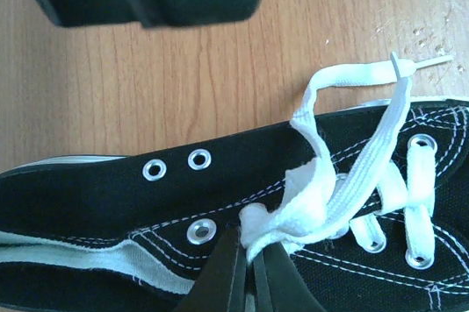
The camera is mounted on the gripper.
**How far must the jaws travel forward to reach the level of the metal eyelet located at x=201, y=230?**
0.6 in.

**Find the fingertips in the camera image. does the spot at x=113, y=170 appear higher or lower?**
Higher.

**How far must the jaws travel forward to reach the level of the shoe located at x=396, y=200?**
0.8 in.

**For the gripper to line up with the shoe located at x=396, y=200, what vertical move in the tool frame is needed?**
0.1 in up.

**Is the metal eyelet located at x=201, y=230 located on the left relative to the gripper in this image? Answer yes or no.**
Yes.

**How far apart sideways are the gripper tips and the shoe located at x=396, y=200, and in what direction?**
1.9 in to the right.

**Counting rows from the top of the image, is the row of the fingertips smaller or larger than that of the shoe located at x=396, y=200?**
Larger.

